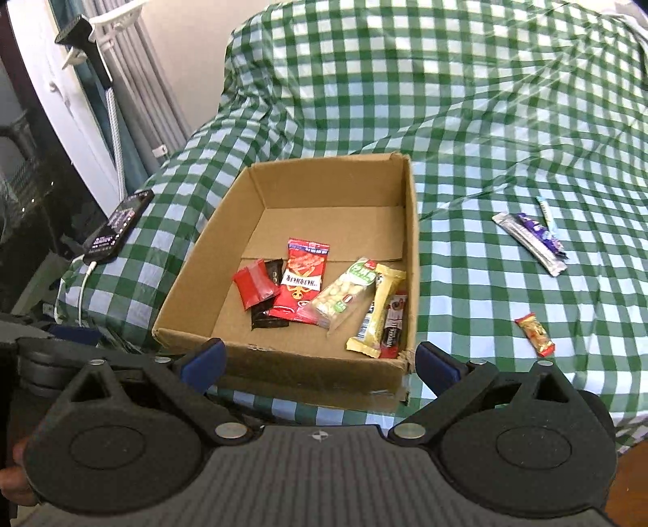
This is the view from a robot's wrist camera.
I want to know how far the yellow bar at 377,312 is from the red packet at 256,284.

6.6 inches

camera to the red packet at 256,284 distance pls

15.9 inches

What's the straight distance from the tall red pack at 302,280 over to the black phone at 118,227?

11.6 inches

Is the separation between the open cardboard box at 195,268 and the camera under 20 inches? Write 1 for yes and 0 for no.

1

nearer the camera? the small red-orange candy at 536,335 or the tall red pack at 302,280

the small red-orange candy

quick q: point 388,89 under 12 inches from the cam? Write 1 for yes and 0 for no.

0

